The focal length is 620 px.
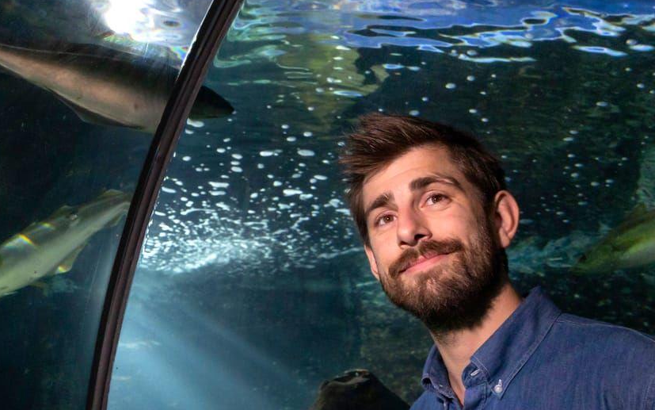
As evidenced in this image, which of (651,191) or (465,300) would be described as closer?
(465,300)

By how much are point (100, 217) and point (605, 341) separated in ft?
6.18

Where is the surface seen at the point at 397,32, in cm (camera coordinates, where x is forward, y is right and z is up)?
(923, 98, 244)

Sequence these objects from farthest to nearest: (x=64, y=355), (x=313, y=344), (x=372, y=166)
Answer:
1. (x=313, y=344)
2. (x=372, y=166)
3. (x=64, y=355)

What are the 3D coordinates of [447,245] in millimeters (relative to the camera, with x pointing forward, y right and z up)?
(2448, 459, -161)

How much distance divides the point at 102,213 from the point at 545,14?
309 inches

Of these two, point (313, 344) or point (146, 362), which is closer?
point (313, 344)

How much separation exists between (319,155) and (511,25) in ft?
17.9

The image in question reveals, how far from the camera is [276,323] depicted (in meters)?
29.3

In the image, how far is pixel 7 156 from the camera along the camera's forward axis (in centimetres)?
213

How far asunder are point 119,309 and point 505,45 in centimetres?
840

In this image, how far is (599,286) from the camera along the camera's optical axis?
1576 cm

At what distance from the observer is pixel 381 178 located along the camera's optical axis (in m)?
2.73

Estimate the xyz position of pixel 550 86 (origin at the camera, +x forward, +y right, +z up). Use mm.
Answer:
(10430, 3551, 1875)

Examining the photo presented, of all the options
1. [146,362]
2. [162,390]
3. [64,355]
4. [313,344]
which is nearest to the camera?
[64,355]

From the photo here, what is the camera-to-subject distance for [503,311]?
8.36ft

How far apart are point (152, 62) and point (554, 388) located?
178 cm

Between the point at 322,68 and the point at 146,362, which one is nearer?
the point at 322,68

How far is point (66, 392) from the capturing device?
91.1 inches

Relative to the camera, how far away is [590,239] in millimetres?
16969

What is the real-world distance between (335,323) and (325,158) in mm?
14781

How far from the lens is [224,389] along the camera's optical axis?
51516 millimetres

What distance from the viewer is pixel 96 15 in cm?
214
